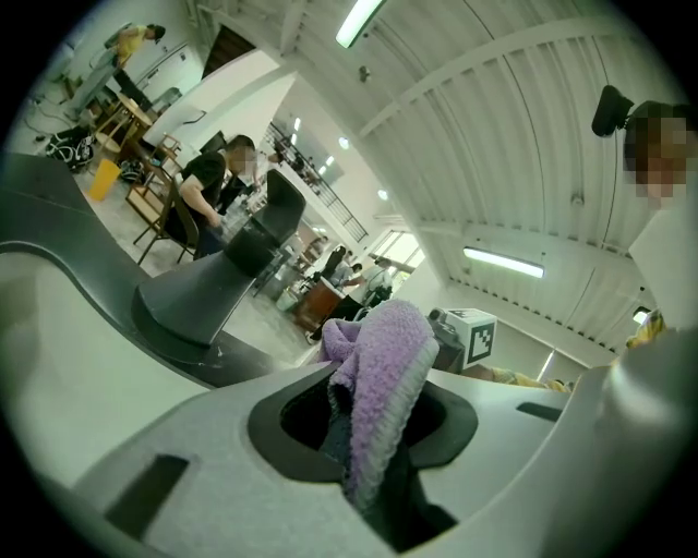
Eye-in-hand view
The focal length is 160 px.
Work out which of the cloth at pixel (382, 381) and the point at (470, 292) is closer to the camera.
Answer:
The cloth at pixel (382, 381).
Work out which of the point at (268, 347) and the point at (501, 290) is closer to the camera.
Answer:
The point at (268, 347).
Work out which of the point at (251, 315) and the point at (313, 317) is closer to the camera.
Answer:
The point at (251, 315).
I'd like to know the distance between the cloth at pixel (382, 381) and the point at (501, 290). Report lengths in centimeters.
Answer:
408 cm.
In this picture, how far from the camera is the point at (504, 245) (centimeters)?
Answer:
199 cm.
